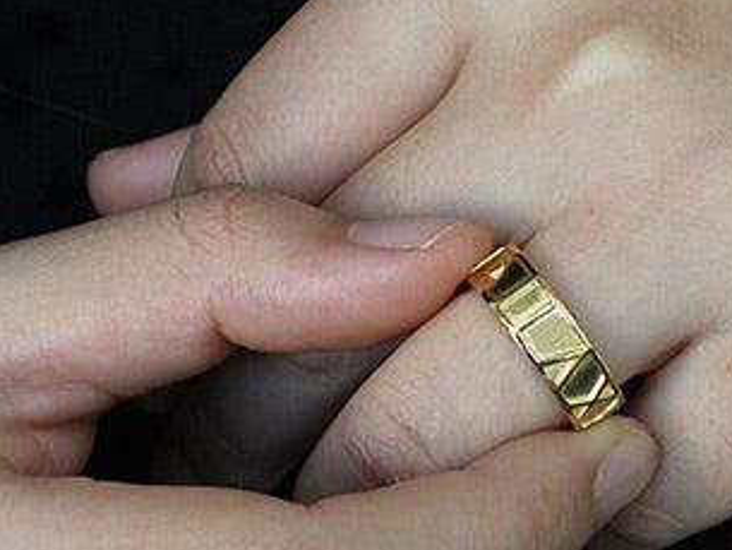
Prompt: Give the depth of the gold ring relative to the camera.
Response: 292 millimetres

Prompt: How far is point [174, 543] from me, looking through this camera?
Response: 277 millimetres

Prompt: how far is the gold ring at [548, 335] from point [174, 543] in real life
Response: 43 millimetres

